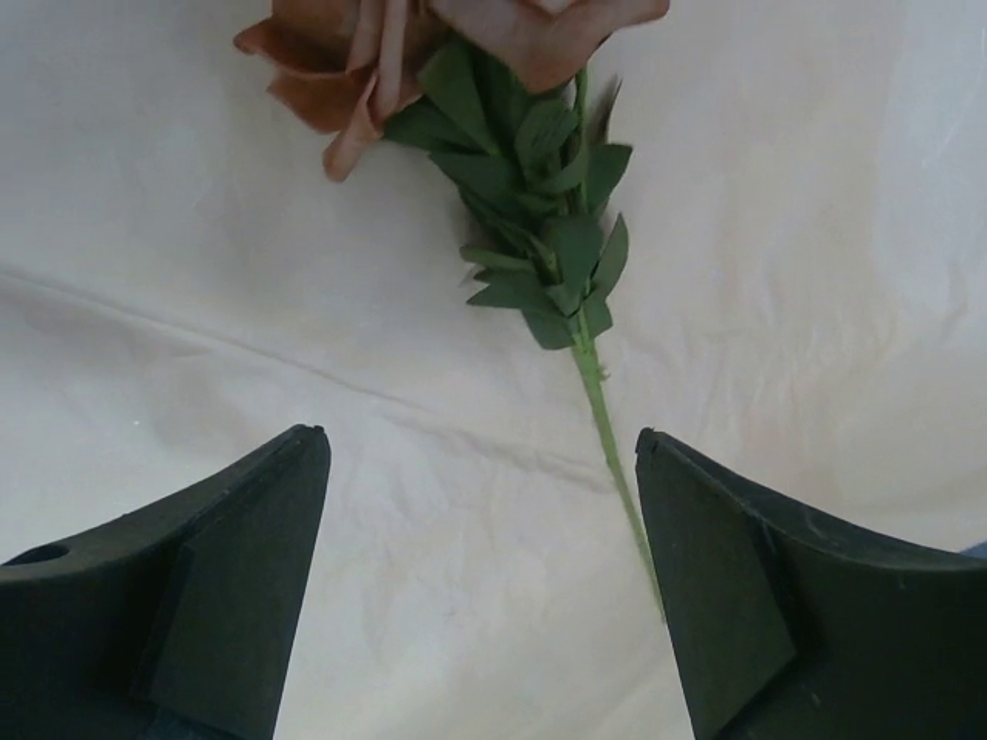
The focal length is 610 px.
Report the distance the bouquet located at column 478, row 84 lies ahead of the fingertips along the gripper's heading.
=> approximately 6.5 centimetres
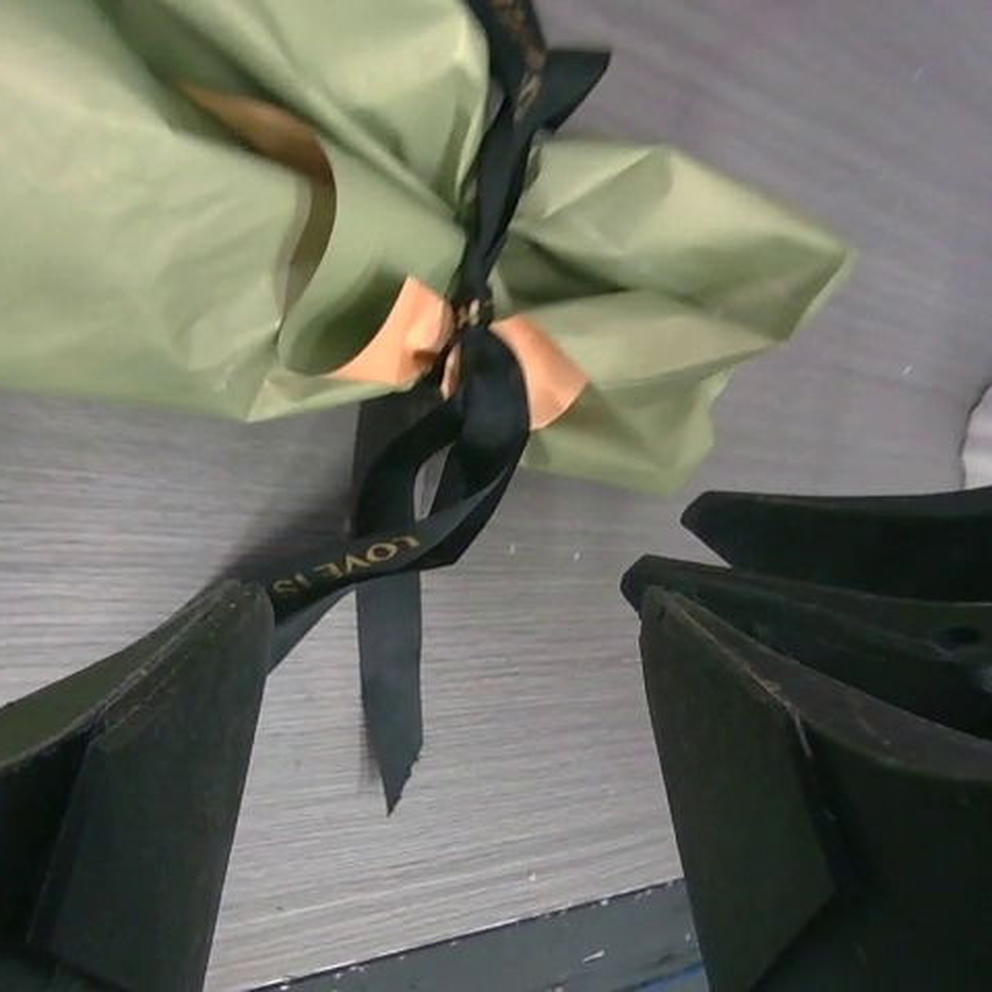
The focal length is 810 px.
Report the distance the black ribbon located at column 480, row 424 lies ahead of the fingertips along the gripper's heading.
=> approximately 9.2 centimetres
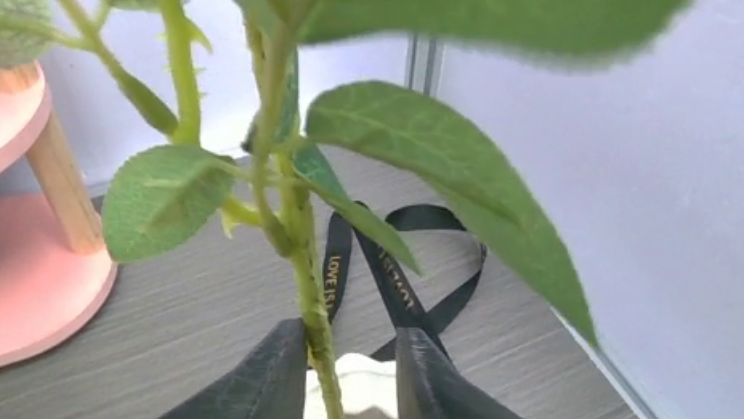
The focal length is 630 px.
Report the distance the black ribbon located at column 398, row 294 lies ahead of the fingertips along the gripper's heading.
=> approximately 25.1 centimetres
